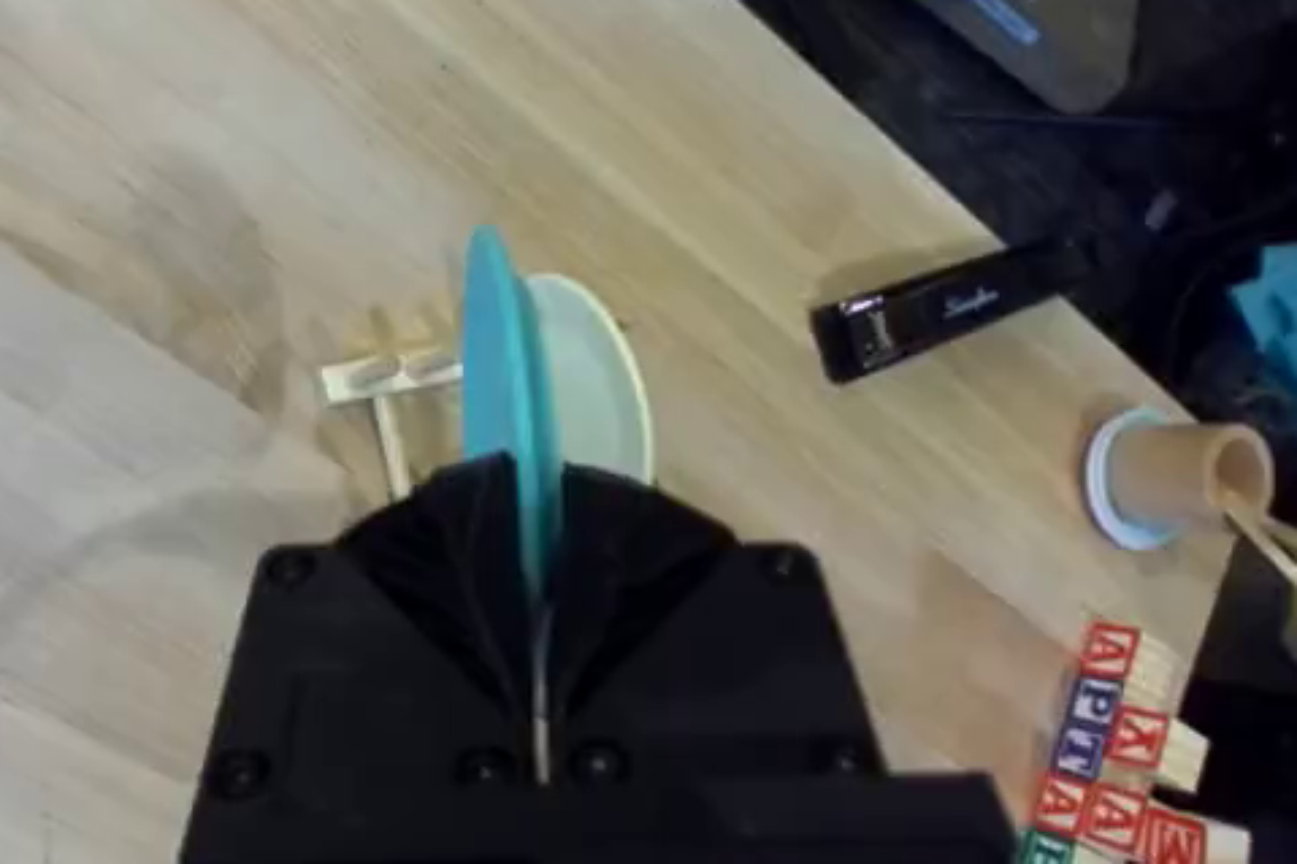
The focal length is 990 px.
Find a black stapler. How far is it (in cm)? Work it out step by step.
Pixel: (965, 301)
Endpoints: (946, 268), (967, 332)
Apparent size = sqrt((967 - 946)^2 + (332 - 268)^2) = 67 px
Physical size ≈ 3.3 cm
Depth = focal length * physical size / apparent size = 990 * 3.3 / 67 = 48.8 cm
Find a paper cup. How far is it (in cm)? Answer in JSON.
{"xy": [1181, 472], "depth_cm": 53.2}
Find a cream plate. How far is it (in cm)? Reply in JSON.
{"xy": [599, 391], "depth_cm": 36.0}
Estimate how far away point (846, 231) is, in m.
0.531
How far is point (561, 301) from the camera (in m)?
0.365
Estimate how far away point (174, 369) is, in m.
0.395
